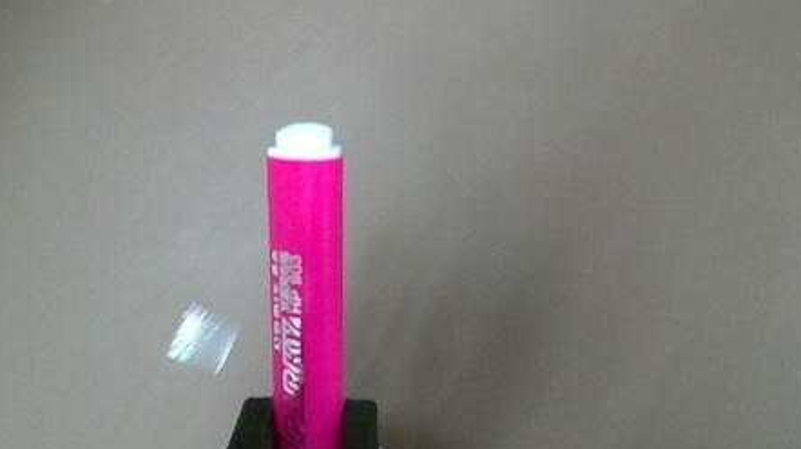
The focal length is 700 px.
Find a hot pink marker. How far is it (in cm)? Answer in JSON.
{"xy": [305, 277], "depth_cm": 13.9}
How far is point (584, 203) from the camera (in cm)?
38.8
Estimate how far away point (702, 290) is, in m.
0.386
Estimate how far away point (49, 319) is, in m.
0.368
